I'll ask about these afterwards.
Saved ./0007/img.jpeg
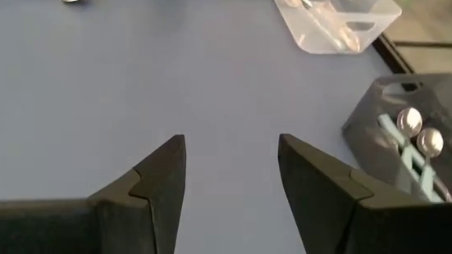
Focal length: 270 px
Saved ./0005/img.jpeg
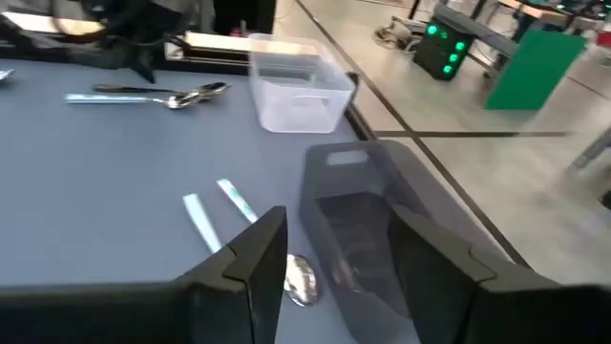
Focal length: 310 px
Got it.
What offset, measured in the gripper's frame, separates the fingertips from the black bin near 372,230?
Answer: To get to the black bin near 372,230: 7.1 cm to the right, 14.2 cm down and 23.1 cm forward.
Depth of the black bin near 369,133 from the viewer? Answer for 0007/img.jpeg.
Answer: 30.6 cm.
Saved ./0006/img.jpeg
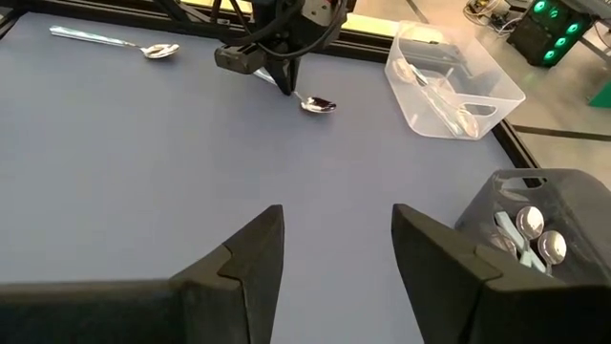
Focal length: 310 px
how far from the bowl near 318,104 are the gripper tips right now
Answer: Around 35.0 cm, I'd say.
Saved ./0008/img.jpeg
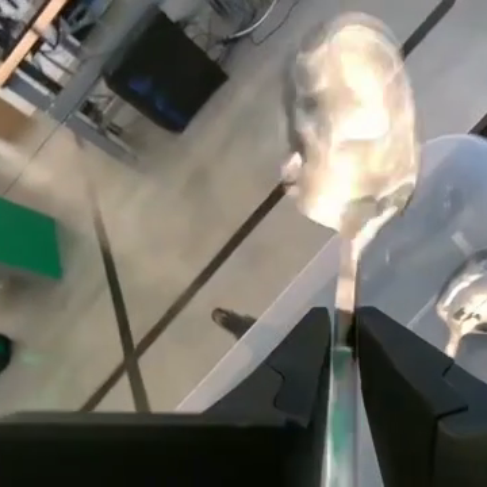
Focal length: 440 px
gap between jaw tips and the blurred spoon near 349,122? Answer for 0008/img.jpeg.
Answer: About 5.0 cm.
